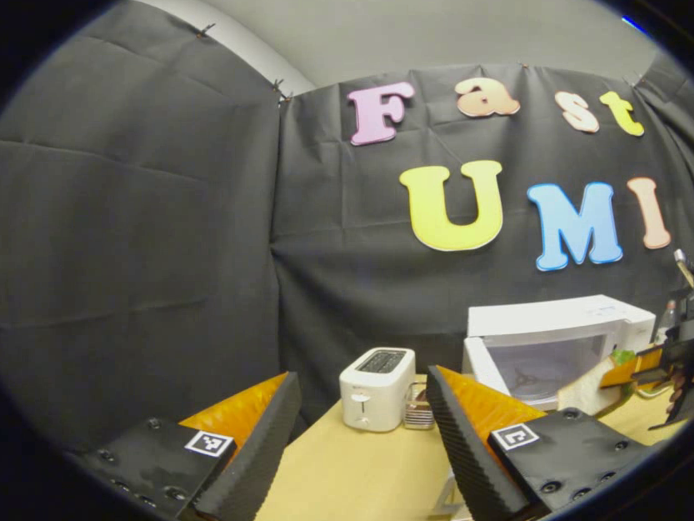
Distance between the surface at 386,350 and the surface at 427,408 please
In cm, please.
22.5

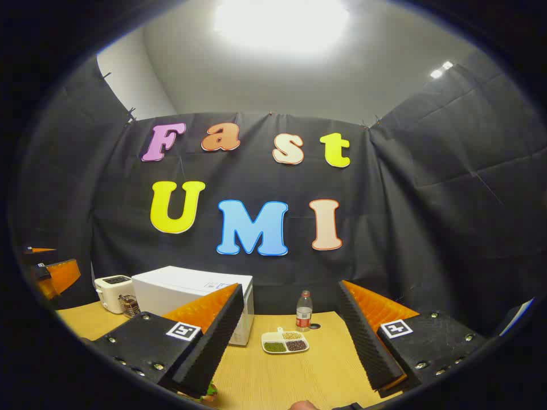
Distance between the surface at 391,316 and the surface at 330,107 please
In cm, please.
275.4

